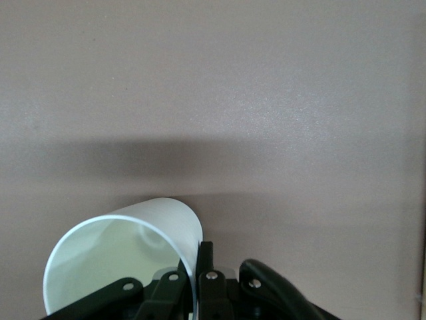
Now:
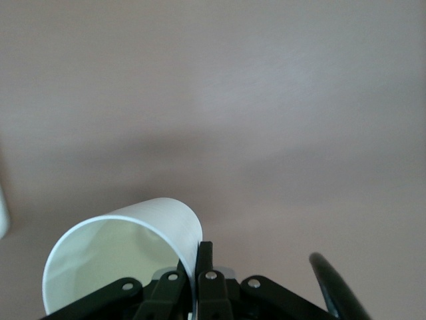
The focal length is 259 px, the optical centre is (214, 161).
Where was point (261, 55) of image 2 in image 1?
[146, 78]
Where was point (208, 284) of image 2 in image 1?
on the gripper
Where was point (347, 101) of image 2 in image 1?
[274, 175]
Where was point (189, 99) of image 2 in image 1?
[24, 124]
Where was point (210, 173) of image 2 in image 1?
[40, 246]
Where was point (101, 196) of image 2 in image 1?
out of view
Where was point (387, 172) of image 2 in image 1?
[325, 299]
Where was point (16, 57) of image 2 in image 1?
out of view
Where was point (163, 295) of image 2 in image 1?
on the gripper
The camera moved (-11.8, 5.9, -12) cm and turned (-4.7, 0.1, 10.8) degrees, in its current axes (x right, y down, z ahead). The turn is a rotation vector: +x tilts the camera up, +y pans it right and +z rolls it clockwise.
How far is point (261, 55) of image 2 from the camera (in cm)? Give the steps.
Same point in image 1: (146, 78)
Lens distortion: small
With the camera's turn undone = (146, 78) rotated by (4.7, -0.1, -10.8) degrees = (127, 69)
Parallax in x = 127 - 261 = -134 px
Pixels from centre = 127 - 214 = -87 px
Depth = (focal length × move right - pixels from centre × move ahead) / parallax = (259 × (-11.8) - (-87) × (-12)) / (-134) = (-3056.2 - 1044) / (-134) = -4100.2 / (-134) = 30.6 cm
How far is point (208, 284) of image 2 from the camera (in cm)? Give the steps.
Same point in image 1: it moves with the camera, so can't triangulate
Depth by eye ≈ 11.1 cm
